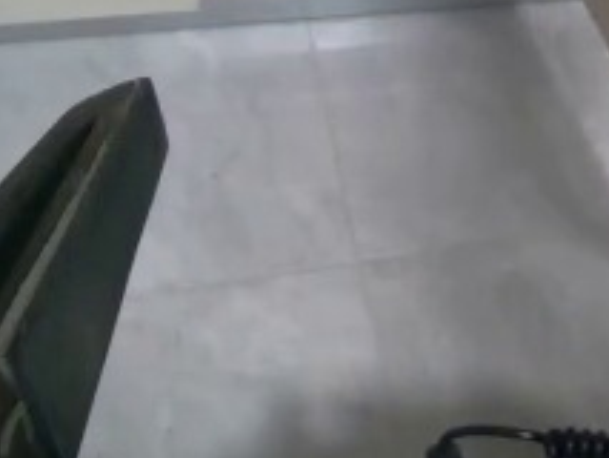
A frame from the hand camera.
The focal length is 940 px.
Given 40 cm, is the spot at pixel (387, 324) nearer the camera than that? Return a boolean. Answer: false
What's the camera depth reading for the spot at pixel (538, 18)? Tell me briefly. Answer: 102.1 cm from the camera.
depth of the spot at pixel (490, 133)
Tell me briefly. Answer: Its depth is about 95.8 cm.
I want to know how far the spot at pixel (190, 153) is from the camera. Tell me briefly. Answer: Depth: 89.8 cm.
